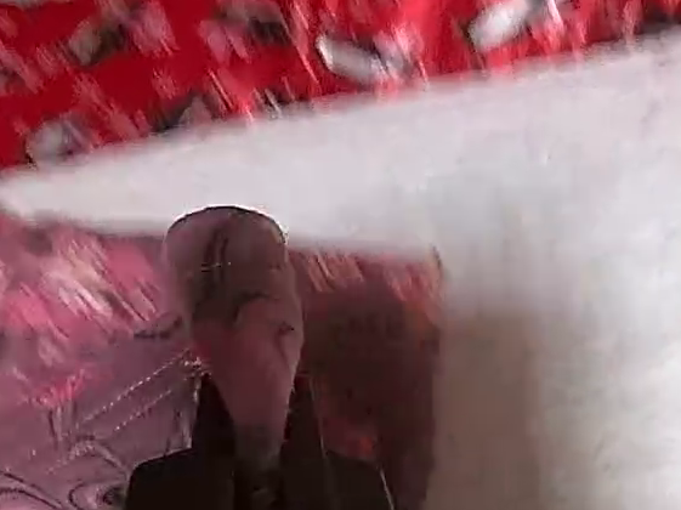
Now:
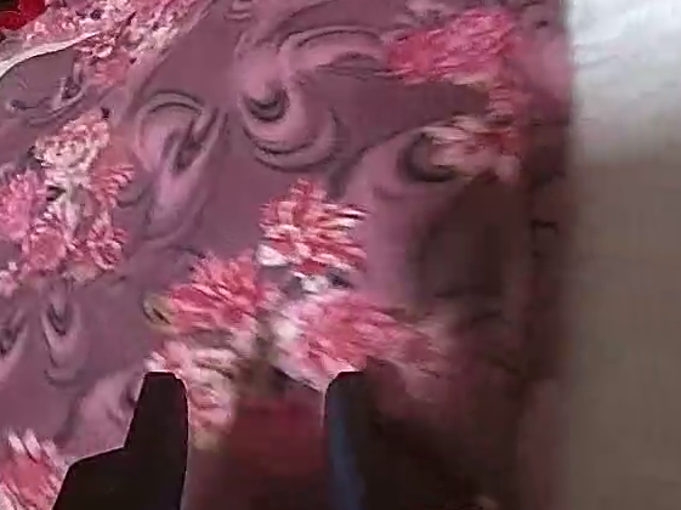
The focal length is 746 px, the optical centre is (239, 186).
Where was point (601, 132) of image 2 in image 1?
out of view
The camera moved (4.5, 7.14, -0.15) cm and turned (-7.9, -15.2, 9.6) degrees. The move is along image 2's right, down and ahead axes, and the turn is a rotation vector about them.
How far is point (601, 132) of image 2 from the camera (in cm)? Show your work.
Same point in image 1: out of view, so can't triangulate
Estimated depth ≈ 12.9 cm
